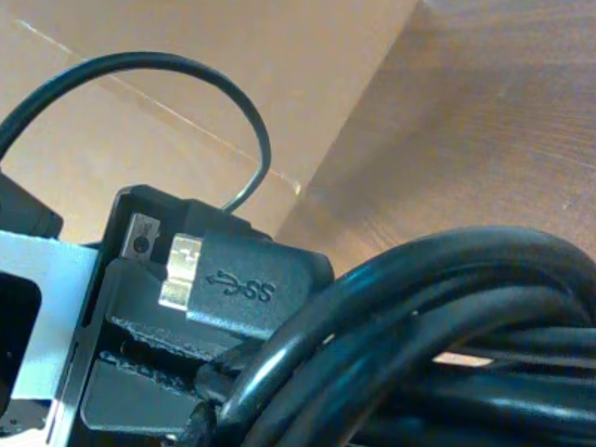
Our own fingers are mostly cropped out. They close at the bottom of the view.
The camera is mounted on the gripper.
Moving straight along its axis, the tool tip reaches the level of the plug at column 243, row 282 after 3 centimeters.
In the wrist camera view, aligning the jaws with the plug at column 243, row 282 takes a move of 0 centimeters to the right and 2 centimeters up.
